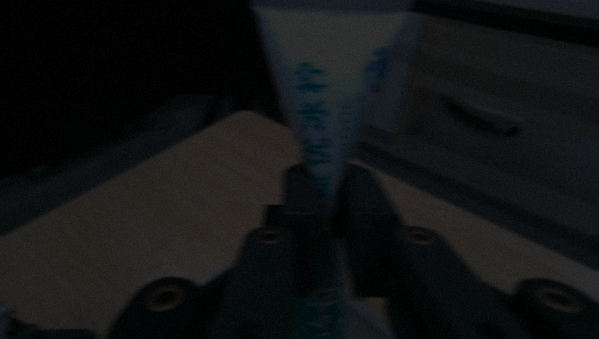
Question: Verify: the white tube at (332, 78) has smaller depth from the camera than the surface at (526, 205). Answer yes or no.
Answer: yes

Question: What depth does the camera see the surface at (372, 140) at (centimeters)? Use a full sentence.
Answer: From where the picture was taken, the surface at (372, 140) is about 154.4 centimeters away.

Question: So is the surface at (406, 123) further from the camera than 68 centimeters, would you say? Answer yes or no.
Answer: yes

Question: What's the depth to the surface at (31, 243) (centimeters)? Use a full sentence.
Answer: Along the camera's viewing axis, the surface at (31, 243) is 34.1 centimeters out.

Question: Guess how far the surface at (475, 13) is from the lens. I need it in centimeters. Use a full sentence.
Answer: The scene depth at the surface at (475, 13) is 79.6 centimeters.

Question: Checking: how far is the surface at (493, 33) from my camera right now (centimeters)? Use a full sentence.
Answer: Looking through the camera, the surface at (493, 33) is about 105.8 centimeters away.

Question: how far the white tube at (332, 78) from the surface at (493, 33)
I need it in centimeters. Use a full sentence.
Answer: Taking depth into account, the white tube at (332, 78) and the surface at (493, 33) are 127.1 centimeters apart.

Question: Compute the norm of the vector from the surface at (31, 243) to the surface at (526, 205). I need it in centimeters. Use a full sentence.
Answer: Measured in 3D, the distance from the surface at (31, 243) to the surface at (526, 205) is 152.1 centimeters.

